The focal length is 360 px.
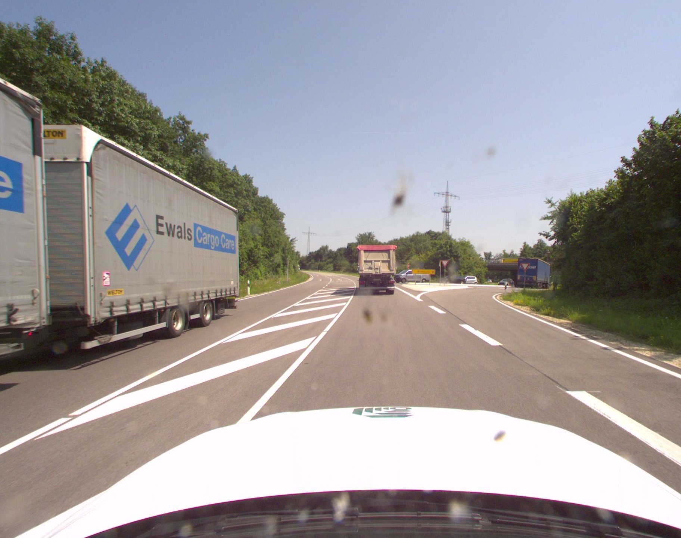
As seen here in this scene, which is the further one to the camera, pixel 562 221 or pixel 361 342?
pixel 562 221

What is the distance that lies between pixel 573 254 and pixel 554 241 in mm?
1524

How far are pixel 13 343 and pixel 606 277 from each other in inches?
861

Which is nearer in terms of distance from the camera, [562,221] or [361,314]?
[361,314]

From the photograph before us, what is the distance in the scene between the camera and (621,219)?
15134mm

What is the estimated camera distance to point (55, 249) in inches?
228

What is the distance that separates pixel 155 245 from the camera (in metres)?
8.45

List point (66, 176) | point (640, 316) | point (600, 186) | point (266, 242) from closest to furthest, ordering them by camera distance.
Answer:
point (66, 176) → point (640, 316) → point (600, 186) → point (266, 242)

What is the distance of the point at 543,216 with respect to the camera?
29572 millimetres

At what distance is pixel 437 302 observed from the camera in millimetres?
18314

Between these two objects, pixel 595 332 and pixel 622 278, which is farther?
pixel 622 278

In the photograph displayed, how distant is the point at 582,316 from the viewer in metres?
11.3

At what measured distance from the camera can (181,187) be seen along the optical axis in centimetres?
968

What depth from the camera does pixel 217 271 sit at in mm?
11962

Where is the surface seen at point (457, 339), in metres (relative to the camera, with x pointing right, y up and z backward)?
(2.66, -1.58, -7.93)

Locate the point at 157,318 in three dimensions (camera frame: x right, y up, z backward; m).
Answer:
(-4.41, -1.20, -9.38)

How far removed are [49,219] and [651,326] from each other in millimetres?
11971

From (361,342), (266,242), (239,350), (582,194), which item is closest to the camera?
(239,350)

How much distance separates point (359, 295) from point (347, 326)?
14227 millimetres

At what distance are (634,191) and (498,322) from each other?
423 inches

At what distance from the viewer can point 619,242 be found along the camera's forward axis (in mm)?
16337

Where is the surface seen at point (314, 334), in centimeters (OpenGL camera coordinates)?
(-60, -161, -905)

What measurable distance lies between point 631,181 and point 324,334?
1525 cm
